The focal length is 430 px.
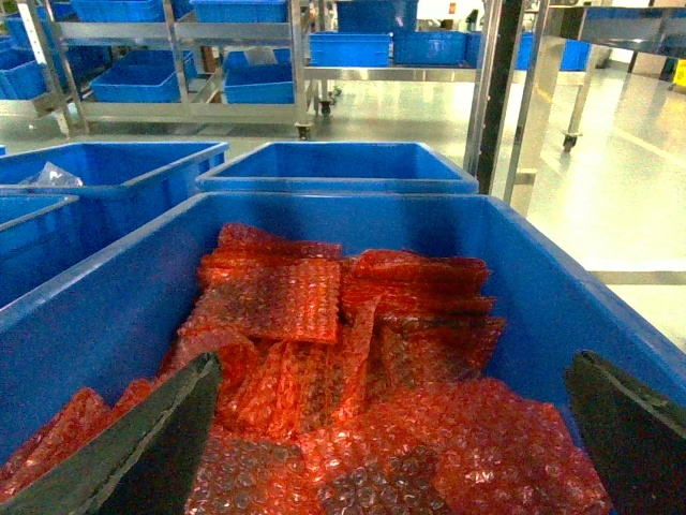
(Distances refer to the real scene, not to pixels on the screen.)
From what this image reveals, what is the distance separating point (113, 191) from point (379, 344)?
388mm

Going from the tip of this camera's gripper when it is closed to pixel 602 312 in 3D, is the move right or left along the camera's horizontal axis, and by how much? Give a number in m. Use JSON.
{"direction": "right", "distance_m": 0.132}

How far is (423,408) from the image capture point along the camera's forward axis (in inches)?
10.14

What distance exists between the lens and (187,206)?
44.4 centimetres

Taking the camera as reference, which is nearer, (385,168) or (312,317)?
(312,317)

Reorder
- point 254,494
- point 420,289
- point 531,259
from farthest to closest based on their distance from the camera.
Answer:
point 420,289
point 531,259
point 254,494

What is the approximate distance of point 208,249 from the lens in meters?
0.479

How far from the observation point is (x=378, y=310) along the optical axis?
39.9cm

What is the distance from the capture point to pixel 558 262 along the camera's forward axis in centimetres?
30.7

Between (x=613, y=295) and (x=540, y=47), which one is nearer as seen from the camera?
(x=613, y=295)

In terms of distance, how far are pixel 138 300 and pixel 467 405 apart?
0.845 ft

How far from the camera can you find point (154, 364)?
35.8 centimetres

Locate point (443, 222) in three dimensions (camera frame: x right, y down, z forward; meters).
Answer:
(0.110, -0.052, 0.510)

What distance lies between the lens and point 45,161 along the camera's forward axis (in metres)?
0.846

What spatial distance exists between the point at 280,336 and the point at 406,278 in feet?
0.465

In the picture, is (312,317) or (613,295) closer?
(613,295)

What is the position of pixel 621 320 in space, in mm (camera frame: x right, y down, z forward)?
(143, 28, 227)

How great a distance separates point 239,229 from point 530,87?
0.538 meters

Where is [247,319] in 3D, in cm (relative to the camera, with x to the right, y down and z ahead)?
(-9.0, 4.6, 37.5)

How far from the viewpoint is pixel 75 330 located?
0.882 ft

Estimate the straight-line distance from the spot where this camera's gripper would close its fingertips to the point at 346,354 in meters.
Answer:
0.244

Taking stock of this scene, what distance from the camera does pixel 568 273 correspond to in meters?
0.289

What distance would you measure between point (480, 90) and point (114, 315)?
0.655m

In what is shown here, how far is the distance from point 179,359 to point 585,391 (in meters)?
0.317

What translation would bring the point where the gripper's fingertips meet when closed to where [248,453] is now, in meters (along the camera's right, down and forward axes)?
(-0.065, 0.080, 0.135)

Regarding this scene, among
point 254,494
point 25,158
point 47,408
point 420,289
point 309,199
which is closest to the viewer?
point 254,494

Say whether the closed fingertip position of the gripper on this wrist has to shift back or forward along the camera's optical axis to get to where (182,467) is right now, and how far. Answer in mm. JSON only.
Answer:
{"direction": "back", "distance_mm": 19}
